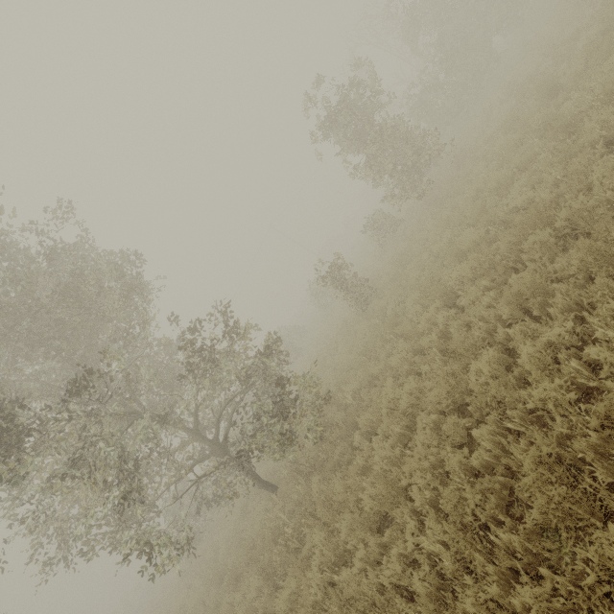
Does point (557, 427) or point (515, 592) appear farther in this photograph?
point (557, 427)

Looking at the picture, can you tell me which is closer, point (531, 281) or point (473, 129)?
point (531, 281)

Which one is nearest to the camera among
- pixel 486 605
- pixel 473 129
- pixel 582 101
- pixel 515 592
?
pixel 515 592

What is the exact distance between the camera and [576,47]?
9.04 meters

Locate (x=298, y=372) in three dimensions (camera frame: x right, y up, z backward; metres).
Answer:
(-0.55, -4.46, -20.81)

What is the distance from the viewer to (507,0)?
16.3 metres

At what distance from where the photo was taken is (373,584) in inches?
179

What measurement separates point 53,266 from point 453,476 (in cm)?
1063

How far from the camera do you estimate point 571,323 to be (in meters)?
4.01

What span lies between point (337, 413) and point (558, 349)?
7.10 metres

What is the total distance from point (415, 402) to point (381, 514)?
7.13ft

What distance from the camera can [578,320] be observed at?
4.27 meters

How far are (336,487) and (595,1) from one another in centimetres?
1538

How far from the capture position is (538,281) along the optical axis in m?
4.82

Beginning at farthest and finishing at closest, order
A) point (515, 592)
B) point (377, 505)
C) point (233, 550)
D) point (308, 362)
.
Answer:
point (308, 362) > point (233, 550) > point (377, 505) > point (515, 592)

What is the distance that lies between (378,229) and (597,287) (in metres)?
13.9

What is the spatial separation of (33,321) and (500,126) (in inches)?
629

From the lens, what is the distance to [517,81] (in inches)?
486

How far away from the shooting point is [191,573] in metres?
16.6

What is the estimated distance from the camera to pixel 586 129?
6125mm

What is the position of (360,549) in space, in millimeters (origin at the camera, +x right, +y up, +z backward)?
(974, -4432, -5617)

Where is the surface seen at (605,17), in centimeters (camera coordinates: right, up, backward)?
(837, 810, -860)
